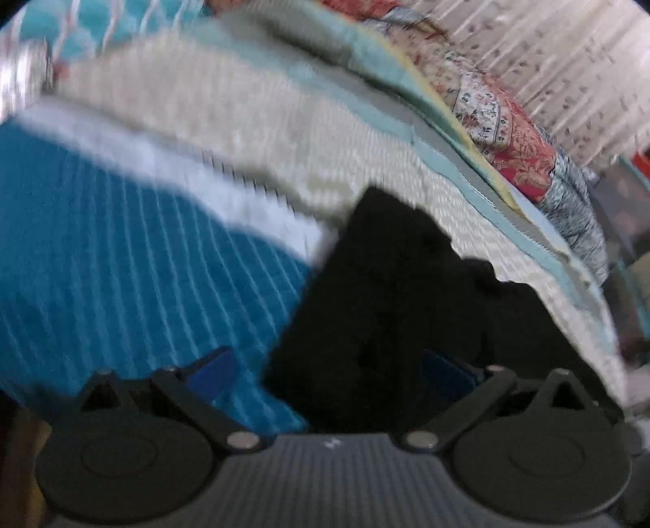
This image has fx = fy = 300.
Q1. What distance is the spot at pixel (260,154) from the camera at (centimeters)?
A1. About 24.6 centimeters

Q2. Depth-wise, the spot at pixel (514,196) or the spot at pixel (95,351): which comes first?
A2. The spot at pixel (95,351)

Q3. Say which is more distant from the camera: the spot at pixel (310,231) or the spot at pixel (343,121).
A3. The spot at pixel (343,121)

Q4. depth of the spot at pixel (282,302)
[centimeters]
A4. About 17.9 centimeters

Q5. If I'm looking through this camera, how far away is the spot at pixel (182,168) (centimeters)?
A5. About 19.6 centimeters

